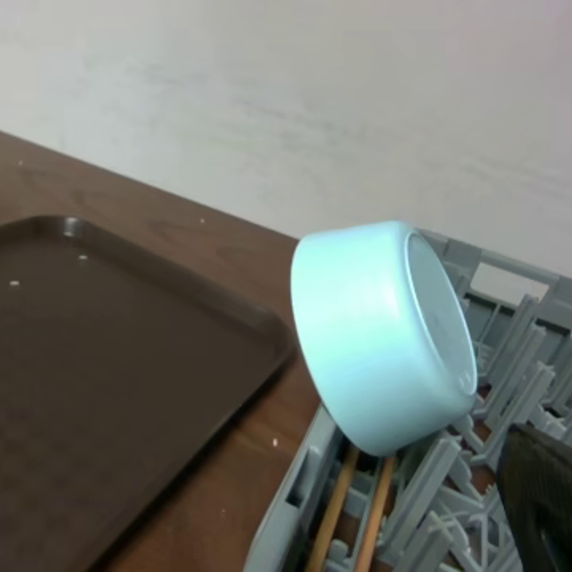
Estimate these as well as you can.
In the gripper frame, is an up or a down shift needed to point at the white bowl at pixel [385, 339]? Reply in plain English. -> Shift down.
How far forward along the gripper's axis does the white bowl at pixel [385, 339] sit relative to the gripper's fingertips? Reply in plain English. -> 0.112 m from the fingertips.
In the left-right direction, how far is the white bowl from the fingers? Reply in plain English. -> Probably 0.060 m right.
